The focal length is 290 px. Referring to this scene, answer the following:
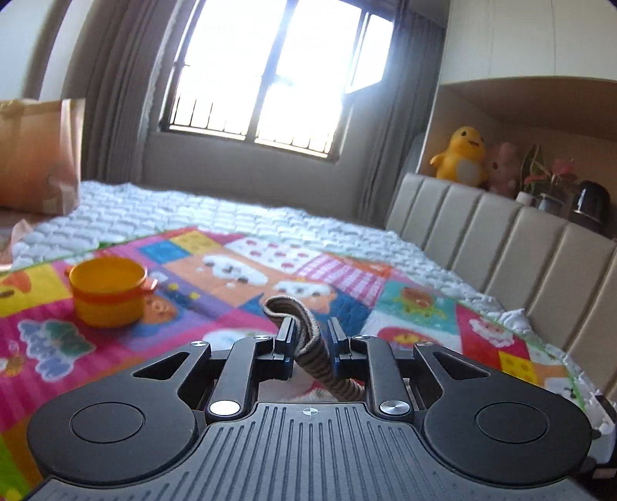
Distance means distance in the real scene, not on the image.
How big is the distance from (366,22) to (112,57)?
6.499ft

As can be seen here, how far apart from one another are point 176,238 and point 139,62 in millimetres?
1697

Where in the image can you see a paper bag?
[37, 153]

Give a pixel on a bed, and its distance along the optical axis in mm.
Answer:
(239, 217), 990 mm

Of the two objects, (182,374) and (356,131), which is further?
(356,131)

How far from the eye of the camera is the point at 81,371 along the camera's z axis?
0.695ft

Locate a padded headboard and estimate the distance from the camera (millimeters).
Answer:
[501, 246], 788 millimeters

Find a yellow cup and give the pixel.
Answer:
(110,290)

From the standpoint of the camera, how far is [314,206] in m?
2.20

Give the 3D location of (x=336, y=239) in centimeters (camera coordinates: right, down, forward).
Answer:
(9.5, -5.4, 100.6)

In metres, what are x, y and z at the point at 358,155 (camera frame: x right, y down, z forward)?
(0.373, -0.766, 2.123)

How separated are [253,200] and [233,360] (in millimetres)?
2012

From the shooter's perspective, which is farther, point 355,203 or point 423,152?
point 355,203

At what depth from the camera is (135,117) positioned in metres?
1.53

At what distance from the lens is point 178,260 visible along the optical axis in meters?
0.55

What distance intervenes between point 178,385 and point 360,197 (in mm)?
2240

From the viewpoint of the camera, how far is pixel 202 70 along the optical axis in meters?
1.72

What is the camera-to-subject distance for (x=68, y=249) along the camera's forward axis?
0.45 meters

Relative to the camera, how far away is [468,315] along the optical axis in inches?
24.05

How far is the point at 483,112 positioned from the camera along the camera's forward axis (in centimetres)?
129.8

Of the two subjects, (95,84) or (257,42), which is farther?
(257,42)
